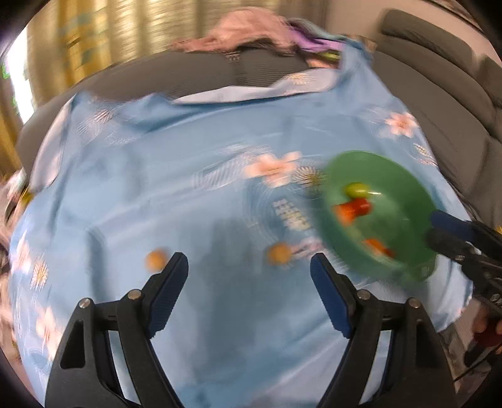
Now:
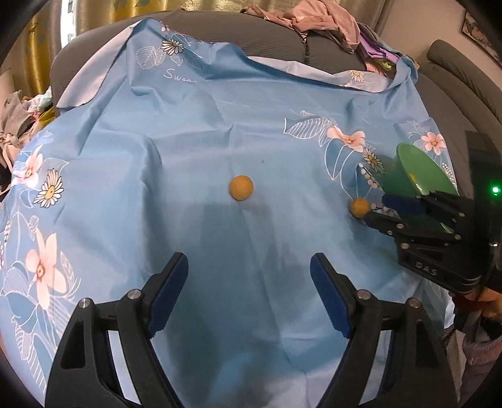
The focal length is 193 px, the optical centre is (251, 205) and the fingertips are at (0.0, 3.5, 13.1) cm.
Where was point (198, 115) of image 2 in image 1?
[124, 193]
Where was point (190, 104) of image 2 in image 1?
[121, 178]
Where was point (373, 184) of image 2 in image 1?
[294, 222]
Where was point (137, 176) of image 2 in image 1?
[85, 265]
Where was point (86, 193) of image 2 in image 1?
[63, 276]
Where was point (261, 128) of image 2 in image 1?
[175, 192]
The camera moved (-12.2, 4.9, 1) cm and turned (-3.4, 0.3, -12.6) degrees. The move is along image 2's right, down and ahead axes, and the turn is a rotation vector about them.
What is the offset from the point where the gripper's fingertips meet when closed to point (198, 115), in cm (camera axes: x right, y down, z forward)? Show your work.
Match in image 1: (124, 193)
Lens distortion: too large to triangulate
Depth by eye ≈ 23.2 cm
Right of the camera ≈ -7.1 cm
Down from the camera ≈ -12.0 cm
From the fingertips = (right, down, depth) - fingertips = (-7.1, -12.0, 23.2) - (0.0, 3.5, 13.1) = (-7.1, -15.5, 10.1) cm
Between the fingers? no
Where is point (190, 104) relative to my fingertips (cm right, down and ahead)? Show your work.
Match in image 1: (121, 178)
Lens distortion: too large to triangulate
Depth by eye ≈ 24.9 cm
Right of the camera ≈ -9.1 cm
Down from the camera ≈ -15.1 cm
From the fingertips = (right, down, depth) - fingertips = (-9.1, -15.1, 24.9) - (0.0, 3.5, 13.1) = (-9.1, -18.6, 11.8) cm
Between the fingers? no
